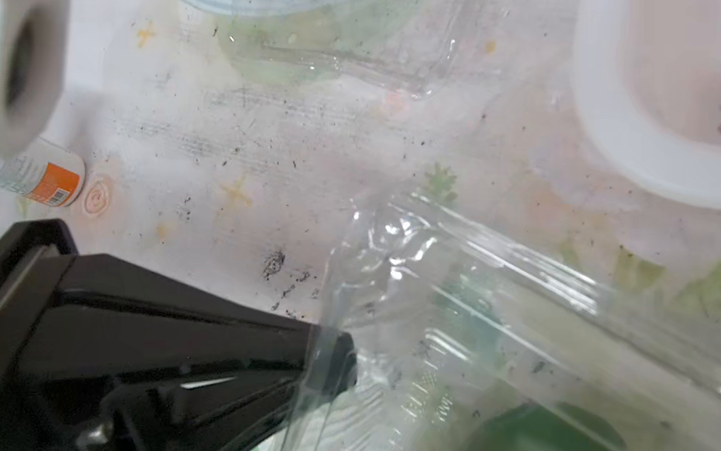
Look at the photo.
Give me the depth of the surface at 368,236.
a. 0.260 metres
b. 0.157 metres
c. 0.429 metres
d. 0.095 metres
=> a.
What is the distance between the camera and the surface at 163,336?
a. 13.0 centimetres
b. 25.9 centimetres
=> a.
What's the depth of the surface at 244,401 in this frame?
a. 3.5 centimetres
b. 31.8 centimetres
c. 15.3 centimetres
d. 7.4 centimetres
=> c.
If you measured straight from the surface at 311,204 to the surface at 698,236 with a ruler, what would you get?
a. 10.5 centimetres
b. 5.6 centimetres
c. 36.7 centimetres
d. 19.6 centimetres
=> d.
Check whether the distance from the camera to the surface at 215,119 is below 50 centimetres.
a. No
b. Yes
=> b.
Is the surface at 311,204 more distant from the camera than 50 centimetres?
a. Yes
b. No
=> b.
